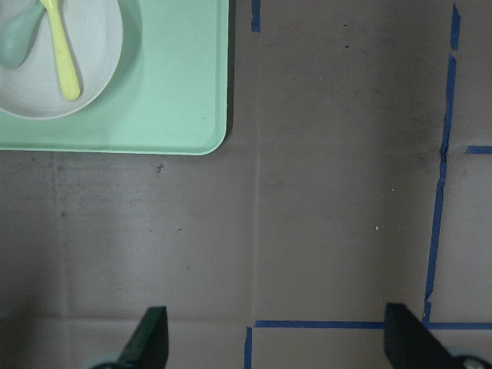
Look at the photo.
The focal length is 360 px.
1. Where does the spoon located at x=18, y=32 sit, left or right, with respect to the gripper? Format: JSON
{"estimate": "left"}
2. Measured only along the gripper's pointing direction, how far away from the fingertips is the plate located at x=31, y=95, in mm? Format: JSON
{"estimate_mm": 278}
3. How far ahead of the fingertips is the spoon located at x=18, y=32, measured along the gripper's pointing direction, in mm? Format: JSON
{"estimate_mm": 270}
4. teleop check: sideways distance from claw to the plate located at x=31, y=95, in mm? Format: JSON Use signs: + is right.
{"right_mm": -272}
